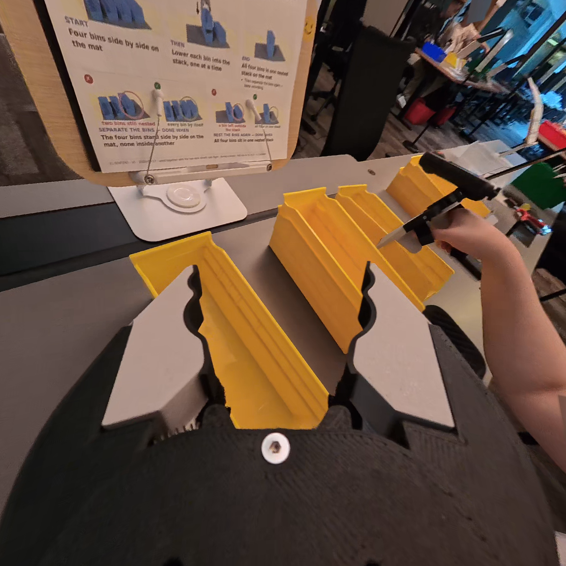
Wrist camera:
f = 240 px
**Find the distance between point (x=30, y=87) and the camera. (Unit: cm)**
20.7cm.

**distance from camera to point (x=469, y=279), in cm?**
73.7cm.

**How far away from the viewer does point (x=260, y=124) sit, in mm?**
362mm.

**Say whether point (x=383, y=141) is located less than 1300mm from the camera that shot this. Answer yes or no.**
No.

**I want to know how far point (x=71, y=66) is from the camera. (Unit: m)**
0.213m.

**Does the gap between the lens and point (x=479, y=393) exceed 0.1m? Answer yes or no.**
No.

